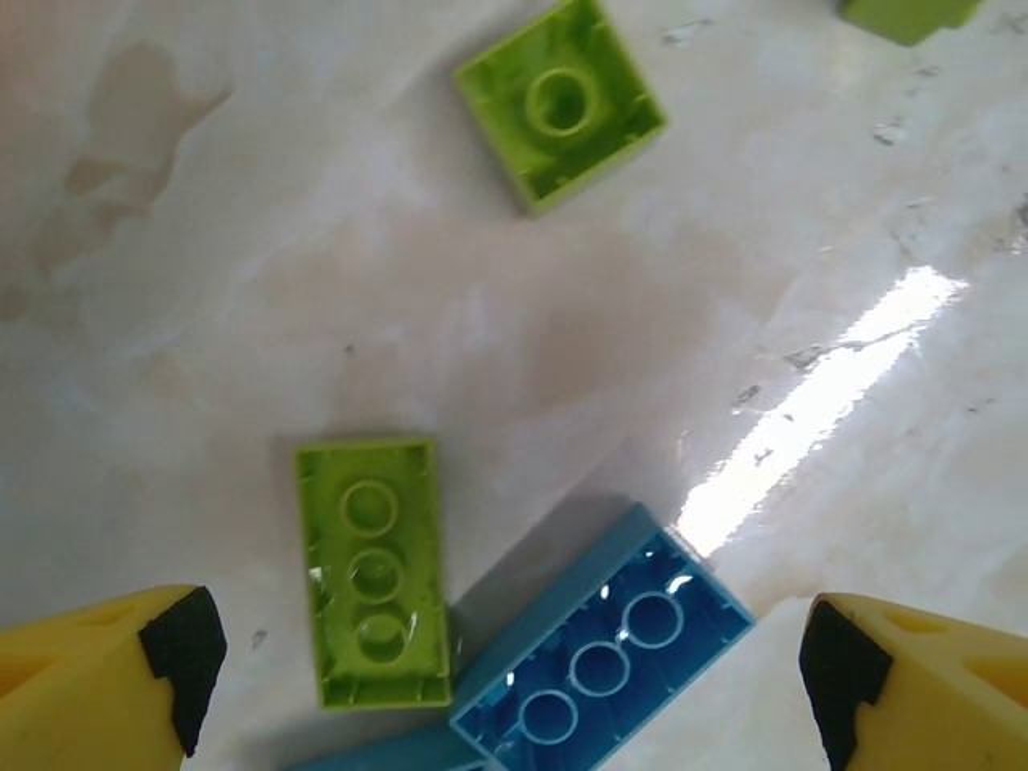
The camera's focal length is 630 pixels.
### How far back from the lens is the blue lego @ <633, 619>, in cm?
Around 14.2 cm.

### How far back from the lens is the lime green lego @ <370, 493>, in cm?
Around 14.7 cm.

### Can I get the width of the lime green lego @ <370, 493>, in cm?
Around 3.2 cm.

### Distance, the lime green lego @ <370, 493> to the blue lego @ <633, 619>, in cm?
Around 6.6 cm.

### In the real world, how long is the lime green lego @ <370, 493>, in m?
Around 0.064 m.

